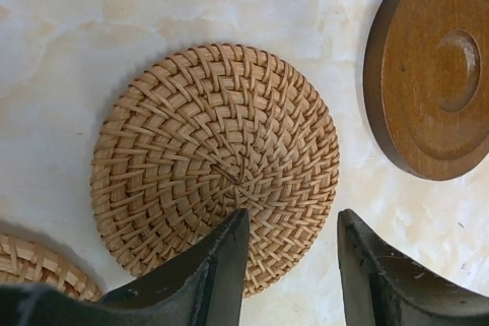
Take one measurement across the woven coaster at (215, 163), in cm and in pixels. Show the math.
Actual size ≈ 9.6 cm
Edge pixels: (96, 142), (334, 187)
Size in the image = sqrt((334 - 96)^2 + (187 - 142)^2) = 242 px
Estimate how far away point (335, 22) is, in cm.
16.4
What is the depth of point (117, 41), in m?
0.12
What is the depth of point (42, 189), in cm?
12.1
